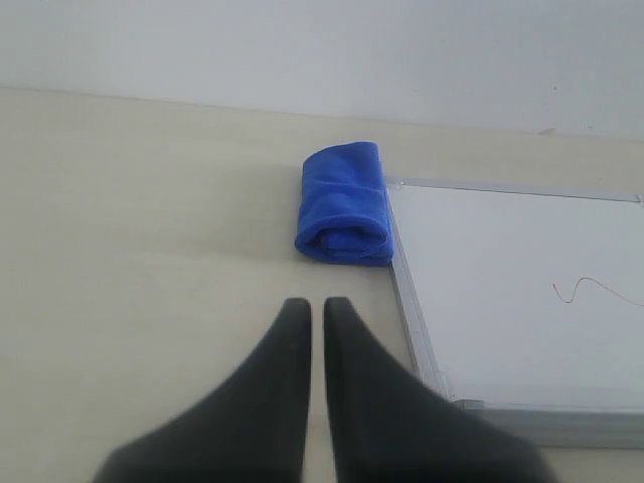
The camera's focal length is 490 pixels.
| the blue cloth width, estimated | 7.7 cm |
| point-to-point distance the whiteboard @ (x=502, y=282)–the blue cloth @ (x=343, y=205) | 15.3 cm |
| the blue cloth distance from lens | 41.5 cm |
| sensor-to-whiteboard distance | 42.9 cm |
